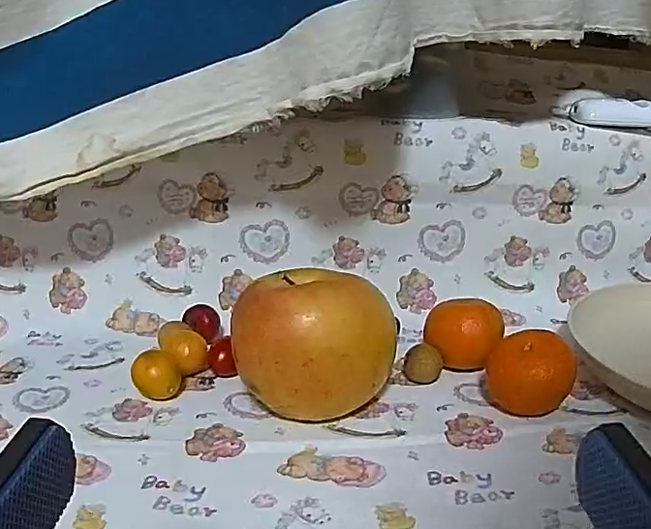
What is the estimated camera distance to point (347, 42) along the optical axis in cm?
30.2

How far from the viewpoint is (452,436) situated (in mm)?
295

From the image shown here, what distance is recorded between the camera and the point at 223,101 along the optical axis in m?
0.348

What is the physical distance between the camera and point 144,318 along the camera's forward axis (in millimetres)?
426

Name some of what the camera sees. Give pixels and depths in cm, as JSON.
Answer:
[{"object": "apple", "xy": [314, 346], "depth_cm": 28.6}]

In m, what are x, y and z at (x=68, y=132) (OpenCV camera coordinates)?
(-0.163, -0.083, 0.346)

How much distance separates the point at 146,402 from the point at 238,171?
0.176 metres

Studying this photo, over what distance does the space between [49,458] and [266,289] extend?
21.0 cm

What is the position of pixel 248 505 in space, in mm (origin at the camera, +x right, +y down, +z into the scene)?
(-34, 106, 246)

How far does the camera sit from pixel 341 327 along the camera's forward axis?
0.290 metres

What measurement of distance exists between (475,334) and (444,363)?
27 mm

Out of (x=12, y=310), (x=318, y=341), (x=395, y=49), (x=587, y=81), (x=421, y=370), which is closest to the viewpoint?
(x=318, y=341)

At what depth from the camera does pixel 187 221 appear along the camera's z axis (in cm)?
42.7

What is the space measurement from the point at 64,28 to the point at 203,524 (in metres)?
0.307

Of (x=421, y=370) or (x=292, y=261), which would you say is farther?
(x=292, y=261)

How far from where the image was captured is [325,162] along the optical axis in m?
0.417

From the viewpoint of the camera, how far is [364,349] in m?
0.294

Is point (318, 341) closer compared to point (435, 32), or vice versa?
point (318, 341)
